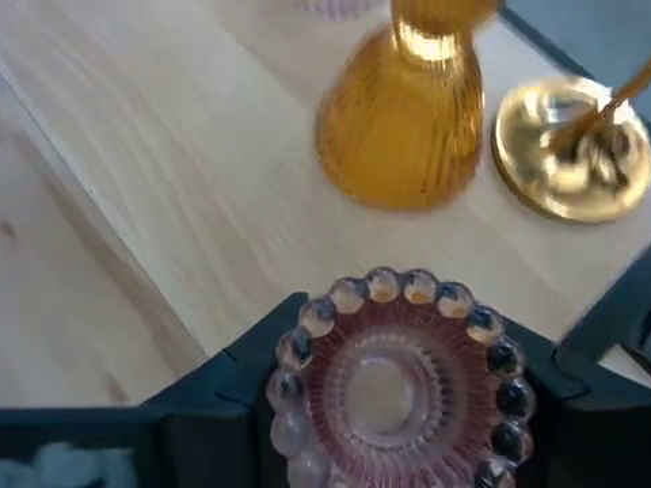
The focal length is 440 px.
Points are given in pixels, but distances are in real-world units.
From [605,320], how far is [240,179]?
13.3 cm

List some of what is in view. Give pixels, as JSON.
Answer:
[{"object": "upright pink glass holder", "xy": [395, 377]}]

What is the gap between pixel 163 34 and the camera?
0.196 m

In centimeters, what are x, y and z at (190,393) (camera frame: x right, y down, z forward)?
(-1.8, 2.1, 6.1)

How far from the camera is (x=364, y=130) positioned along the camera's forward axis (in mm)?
153

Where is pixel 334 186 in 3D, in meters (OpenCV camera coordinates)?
(0.004, -0.022, 0.173)

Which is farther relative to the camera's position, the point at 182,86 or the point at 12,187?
the point at 12,187

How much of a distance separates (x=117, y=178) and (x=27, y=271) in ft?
0.628

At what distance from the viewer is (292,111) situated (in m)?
0.184

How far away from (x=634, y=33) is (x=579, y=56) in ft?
0.801

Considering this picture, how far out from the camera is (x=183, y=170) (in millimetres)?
174

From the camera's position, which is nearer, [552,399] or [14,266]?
[552,399]

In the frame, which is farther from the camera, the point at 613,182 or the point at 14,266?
the point at 14,266

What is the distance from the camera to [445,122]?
0.468ft

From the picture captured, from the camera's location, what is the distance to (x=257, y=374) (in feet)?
0.217

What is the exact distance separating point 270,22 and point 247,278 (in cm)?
12.0

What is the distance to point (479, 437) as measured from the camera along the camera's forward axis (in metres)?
0.065

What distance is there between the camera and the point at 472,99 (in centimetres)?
14.4
